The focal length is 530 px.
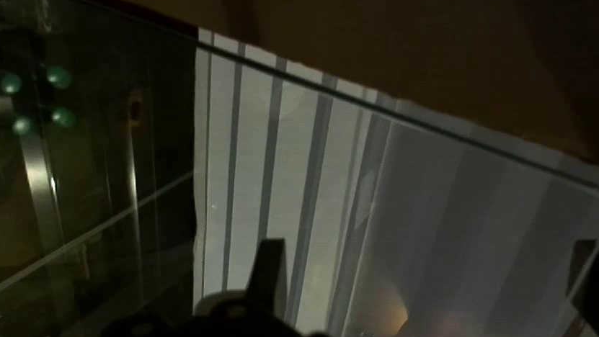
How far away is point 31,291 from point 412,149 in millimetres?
393

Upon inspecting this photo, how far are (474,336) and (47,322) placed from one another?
0.40 m

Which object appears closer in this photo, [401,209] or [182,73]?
[401,209]

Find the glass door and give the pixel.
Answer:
(299, 162)

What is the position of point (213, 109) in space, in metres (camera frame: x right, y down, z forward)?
(-0.063, -0.043, 0.394)

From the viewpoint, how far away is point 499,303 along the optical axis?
0.33 meters

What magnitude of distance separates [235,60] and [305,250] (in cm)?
15.0

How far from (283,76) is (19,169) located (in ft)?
0.75

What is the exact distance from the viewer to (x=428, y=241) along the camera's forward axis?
33.7cm

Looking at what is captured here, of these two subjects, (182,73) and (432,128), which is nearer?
(432,128)

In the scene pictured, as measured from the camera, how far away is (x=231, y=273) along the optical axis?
46.7cm

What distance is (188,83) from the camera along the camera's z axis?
1.281ft

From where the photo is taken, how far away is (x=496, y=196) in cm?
29.5

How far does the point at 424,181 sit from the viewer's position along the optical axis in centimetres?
31.8

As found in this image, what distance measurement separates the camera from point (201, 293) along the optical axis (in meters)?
0.50

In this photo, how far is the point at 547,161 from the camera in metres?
0.27

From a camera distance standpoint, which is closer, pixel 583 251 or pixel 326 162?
pixel 583 251

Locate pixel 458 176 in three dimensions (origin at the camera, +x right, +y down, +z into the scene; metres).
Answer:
(0.093, 0.005, 0.303)
